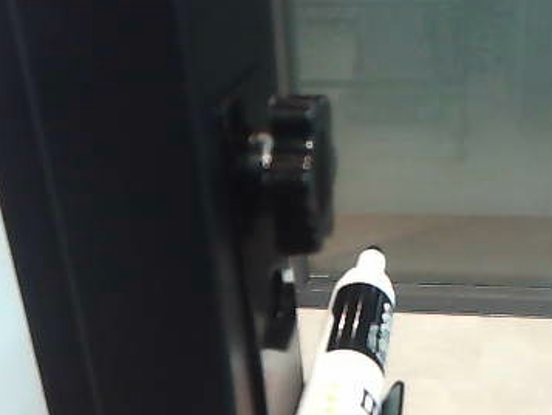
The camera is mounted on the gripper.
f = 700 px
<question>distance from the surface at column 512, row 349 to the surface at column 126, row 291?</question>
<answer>5.6 ft.</answer>
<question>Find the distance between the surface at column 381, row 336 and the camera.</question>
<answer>0.4 ft.</answer>
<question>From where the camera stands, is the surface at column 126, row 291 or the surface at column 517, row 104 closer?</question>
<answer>The surface at column 126, row 291.</answer>
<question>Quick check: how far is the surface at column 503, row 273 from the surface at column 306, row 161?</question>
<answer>5.9 ft.</answer>
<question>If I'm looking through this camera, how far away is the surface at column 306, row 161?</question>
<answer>0.3 ft.</answer>
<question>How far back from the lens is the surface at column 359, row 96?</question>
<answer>5.6 ft.</answer>
